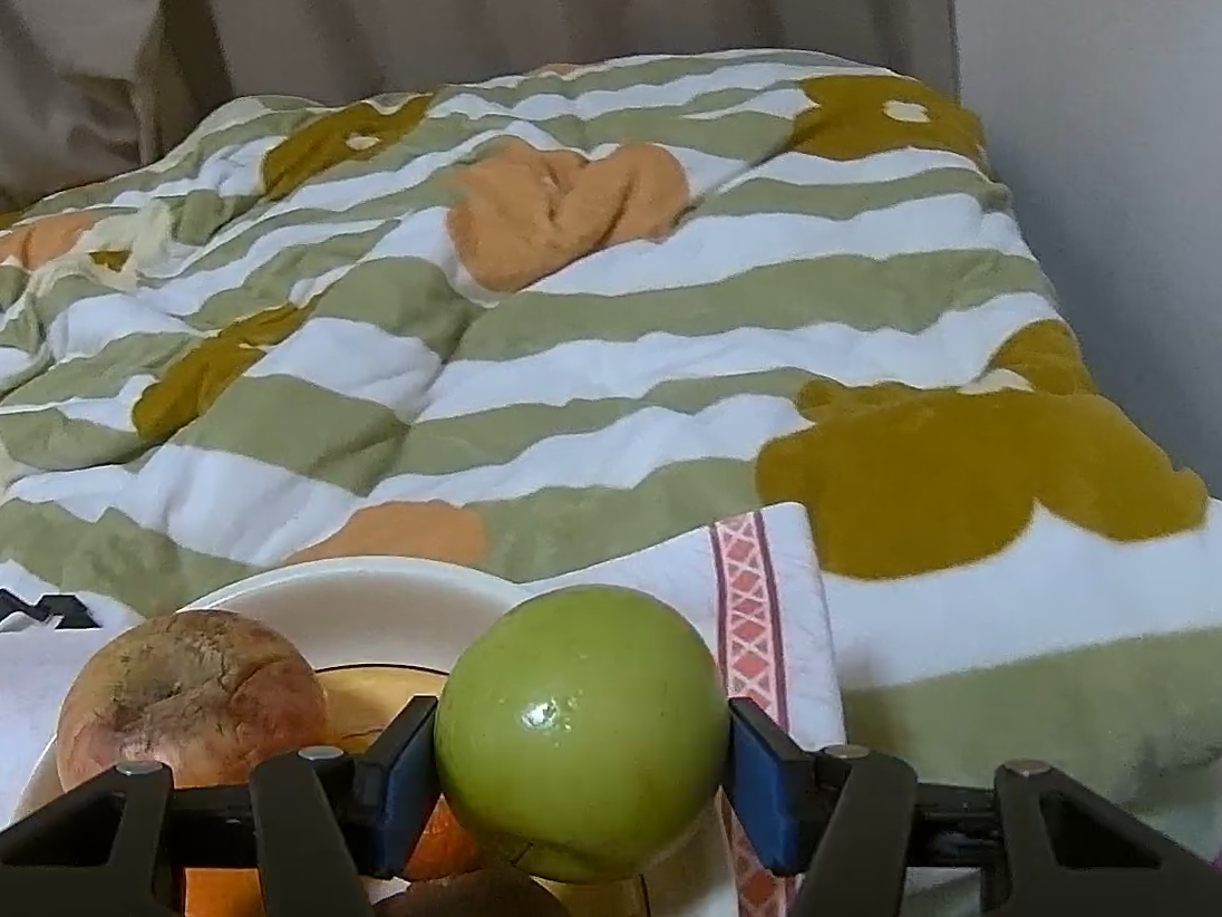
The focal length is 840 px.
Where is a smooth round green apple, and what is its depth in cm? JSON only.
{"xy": [583, 735], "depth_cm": 11.4}
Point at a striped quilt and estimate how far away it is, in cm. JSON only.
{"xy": [455, 311], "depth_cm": 67.0}
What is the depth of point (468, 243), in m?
0.681
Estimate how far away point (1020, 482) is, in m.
0.336
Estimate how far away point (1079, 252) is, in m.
0.754
